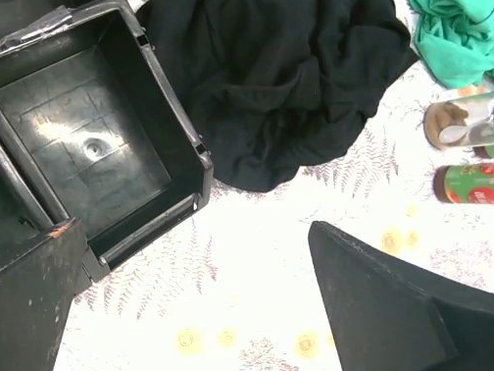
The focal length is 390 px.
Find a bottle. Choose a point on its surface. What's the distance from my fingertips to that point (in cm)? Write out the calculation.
Where the fingertips would meet: at (196, 227), depth ≈ 14.9 cm
Bottle: at (487, 183), depth ≈ 46.0 cm
Ahead = object depth - fingertip depth = 46.0 - 14.9 = 31.1 cm
Right of the fingertips ≈ 35.0 cm
Down from the fingertips ≈ -1.6 cm
Straight-line distance = √(ahead² + right² + down²) = √(31.1² + 35.0² + (-1.6)²) = 46.8 cm
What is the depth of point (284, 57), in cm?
34.1
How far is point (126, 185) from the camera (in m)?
0.346
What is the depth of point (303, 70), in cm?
34.8
